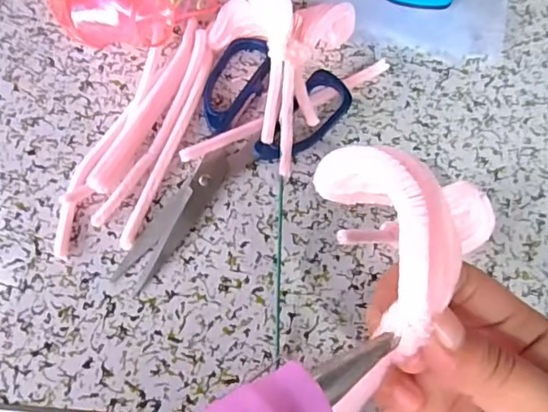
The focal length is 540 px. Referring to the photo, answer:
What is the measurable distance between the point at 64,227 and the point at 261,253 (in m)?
0.113

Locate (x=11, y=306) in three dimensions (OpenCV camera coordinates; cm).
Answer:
(-14.1, 5.4, 28.9)

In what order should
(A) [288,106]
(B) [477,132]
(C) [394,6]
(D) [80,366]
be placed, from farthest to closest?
(C) [394,6] → (B) [477,132] → (A) [288,106] → (D) [80,366]

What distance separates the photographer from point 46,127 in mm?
337

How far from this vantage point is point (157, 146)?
1.071ft

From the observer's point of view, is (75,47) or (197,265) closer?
(197,265)

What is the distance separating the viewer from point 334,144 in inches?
13.39

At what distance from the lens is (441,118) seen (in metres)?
0.352

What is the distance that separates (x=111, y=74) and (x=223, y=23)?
0.081 meters

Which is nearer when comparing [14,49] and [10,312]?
[10,312]

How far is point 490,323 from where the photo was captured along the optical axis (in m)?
0.169

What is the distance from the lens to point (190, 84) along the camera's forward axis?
1.137ft

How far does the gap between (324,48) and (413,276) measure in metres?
0.270

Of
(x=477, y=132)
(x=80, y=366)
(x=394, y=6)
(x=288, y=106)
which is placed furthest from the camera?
(x=394, y=6)

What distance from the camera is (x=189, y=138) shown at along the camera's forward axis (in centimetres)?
33.6

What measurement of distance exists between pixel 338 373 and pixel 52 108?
28.1 cm

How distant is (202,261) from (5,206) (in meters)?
0.121

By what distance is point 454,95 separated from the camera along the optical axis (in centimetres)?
36.0

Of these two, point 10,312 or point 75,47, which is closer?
point 10,312

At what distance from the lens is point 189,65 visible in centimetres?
35.1

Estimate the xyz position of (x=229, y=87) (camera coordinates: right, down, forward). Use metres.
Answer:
(-0.029, -0.078, 0.355)

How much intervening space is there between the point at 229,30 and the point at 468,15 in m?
0.172

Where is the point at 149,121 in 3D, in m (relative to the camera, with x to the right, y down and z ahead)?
(-0.077, -0.052, 0.334)
